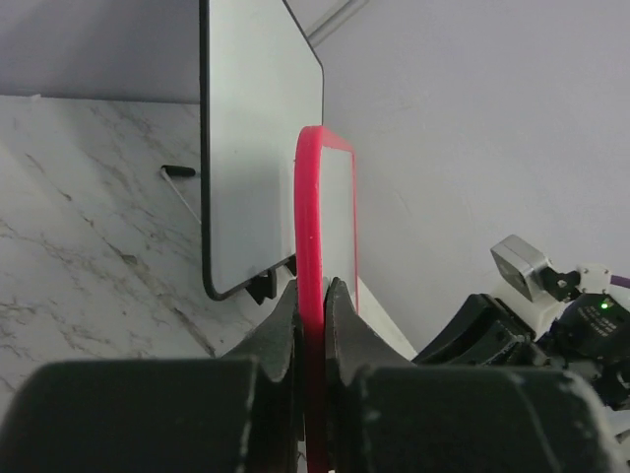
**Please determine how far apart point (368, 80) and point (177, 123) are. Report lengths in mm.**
398 mm

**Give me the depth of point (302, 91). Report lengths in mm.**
510 mm

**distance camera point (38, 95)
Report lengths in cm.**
31.7 cm

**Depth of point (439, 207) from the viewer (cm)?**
80.4 cm

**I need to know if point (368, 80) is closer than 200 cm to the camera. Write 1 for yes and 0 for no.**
1

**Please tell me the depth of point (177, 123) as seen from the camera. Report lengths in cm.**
51.3 cm

